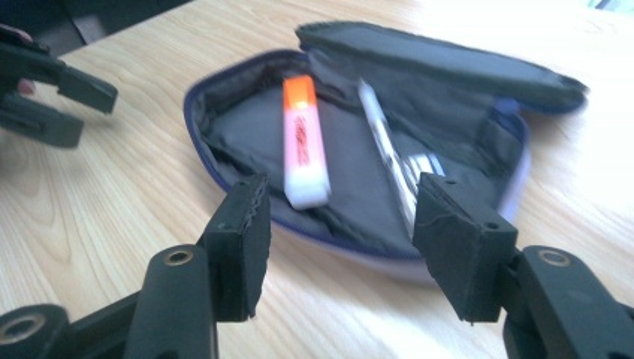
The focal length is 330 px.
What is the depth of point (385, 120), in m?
0.219
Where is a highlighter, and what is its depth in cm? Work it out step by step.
Pixel: (302, 141)
Edge pixels: (284, 142), (322, 141)
Span in pixels = sqrt((322 - 284)**2 + (142 - 141)**2) = 38 px
Physical span ~ 2.4 cm
Distance = focal length * physical span / span in pixels = 330 * 2.4 / 38 = 20.8 cm
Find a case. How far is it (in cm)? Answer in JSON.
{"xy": [239, 127], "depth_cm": 24.5}
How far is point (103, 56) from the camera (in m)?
0.375
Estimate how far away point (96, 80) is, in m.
0.260
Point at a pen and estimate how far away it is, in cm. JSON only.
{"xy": [389, 150], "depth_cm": 20.2}
